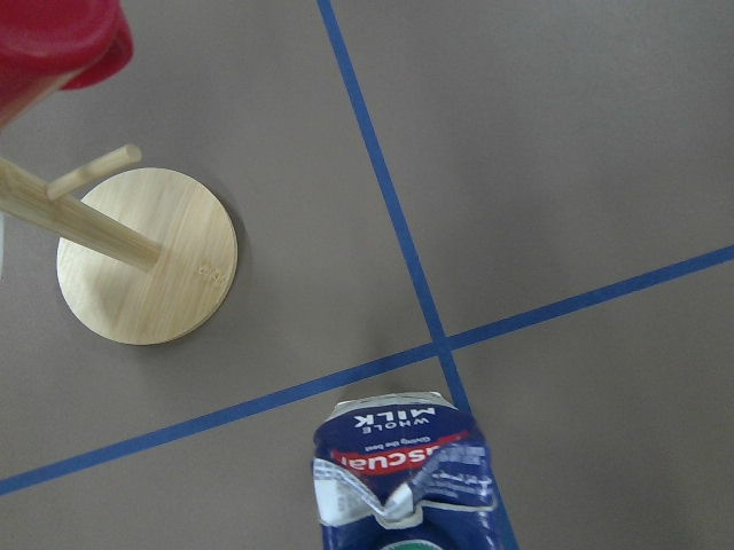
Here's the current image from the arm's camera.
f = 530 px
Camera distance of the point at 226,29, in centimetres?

41.8 centimetres

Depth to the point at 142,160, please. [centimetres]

40.2 centimetres

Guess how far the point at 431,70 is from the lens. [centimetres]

40.9 centimetres

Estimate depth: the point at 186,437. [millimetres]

370 millimetres

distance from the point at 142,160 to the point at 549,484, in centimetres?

37.4 centimetres

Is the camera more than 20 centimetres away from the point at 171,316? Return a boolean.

true

